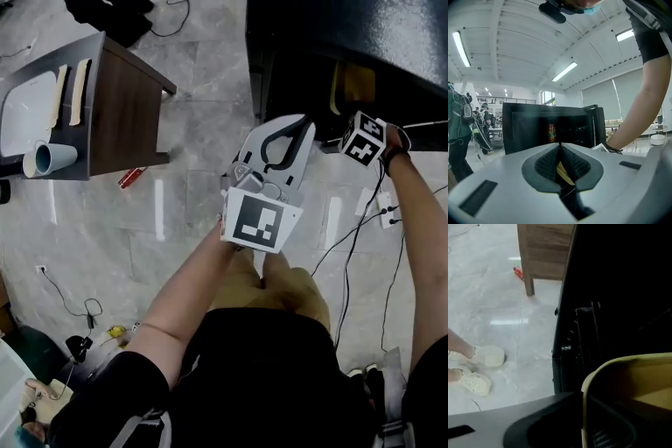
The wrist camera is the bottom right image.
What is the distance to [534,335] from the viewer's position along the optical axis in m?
0.836

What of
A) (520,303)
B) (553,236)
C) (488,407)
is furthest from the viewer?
(520,303)

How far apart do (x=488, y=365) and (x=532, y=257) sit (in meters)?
0.688

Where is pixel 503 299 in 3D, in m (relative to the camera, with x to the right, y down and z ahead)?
(-0.426, -0.260, 0.890)

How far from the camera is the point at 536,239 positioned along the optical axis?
19.93 inches

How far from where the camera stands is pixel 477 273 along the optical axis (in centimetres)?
94.4

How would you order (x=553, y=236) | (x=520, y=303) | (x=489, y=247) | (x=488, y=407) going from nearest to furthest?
(x=553, y=236), (x=488, y=407), (x=520, y=303), (x=489, y=247)

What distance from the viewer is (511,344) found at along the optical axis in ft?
2.652

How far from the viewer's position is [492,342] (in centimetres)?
80.6

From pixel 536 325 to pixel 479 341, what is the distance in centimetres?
40.7

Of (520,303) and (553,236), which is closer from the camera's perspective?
(553,236)

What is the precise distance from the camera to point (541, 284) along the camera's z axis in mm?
948

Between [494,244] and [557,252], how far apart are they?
941 millimetres

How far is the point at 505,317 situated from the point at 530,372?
41.0 centimetres

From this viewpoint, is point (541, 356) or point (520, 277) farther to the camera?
point (520, 277)

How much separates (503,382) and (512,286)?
2.240 feet

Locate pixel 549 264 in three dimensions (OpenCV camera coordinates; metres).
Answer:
(-0.072, -0.400, 0.648)

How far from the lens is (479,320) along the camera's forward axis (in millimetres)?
837

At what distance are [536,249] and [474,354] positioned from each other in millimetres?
740

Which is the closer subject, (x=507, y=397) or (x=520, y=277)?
(x=507, y=397)

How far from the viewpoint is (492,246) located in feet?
3.410

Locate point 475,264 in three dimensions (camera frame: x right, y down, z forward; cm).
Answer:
(-78.8, -61.7, 96.8)

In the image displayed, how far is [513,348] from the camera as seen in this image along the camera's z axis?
31.64 inches
